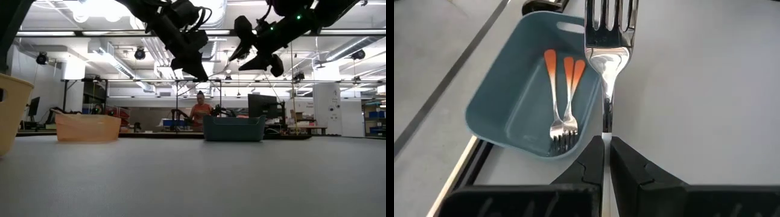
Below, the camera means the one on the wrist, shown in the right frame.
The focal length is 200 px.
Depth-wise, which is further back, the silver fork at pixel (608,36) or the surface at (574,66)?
The surface at (574,66) is deeper.

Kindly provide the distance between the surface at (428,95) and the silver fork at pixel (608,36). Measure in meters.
Around 1.683 meters.

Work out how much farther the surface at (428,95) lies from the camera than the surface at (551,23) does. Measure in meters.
The surface at (428,95) sits 1.043 meters further back.

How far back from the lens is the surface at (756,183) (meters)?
Roughly 0.248 meters from the viewpoint.

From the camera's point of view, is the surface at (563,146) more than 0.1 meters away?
Yep

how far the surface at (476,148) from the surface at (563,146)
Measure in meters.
Straight line: 0.123 meters.

